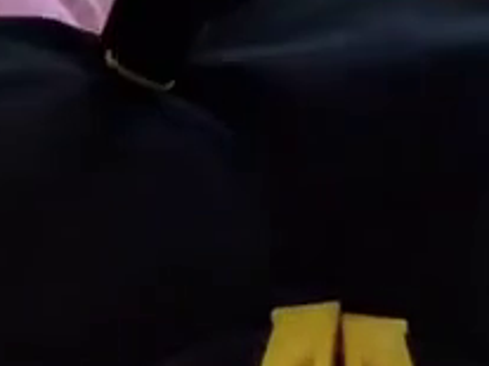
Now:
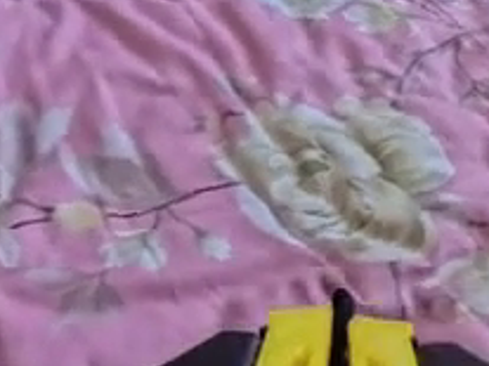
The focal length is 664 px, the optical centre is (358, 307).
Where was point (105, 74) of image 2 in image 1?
out of view
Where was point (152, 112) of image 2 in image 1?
out of view
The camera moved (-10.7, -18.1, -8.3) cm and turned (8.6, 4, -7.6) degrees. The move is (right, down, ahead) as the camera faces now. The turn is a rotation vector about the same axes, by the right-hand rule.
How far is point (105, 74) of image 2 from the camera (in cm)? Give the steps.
Match in image 1: out of view, so can't triangulate
Depth by eye ~ 51.1 cm
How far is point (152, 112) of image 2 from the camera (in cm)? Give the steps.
Match in image 1: out of view, so can't triangulate
Depth by eye ~ 50.0 cm
